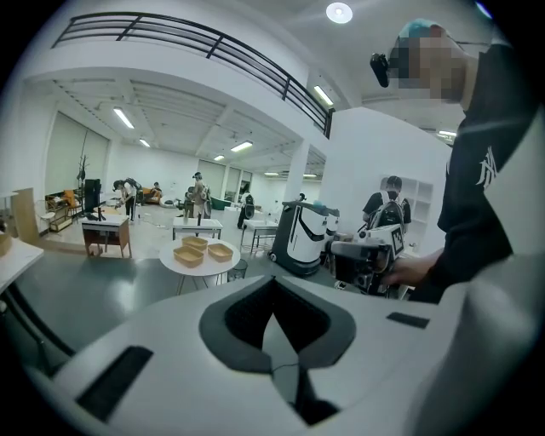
Which is further into the scene, the point at x=314, y=261 or the point at x=250, y=274? Reply in plain English.
Answer:
The point at x=314, y=261, it's more distant.
Report the depth value at the point at x=304, y=99. A rough figure will do. Reply in plain English.
Answer:
It's roughly 2.2 metres from the lens.
how far apart the point at x=163, y=179 and the point at x=250, y=274
A rough figure will do. Reply in plain English.
Answer:
Best guess: 5.8 metres.
Say how far the point at x=230, y=133 is from the point at x=314, y=261. A rough figure will do. Reply in plain English.
Answer:
It's about 3.6 metres.
I want the one farther from the camera, the point at x=290, y=244 or the point at x=226, y=146. Reply in plain English.
Answer:
That would be the point at x=226, y=146.
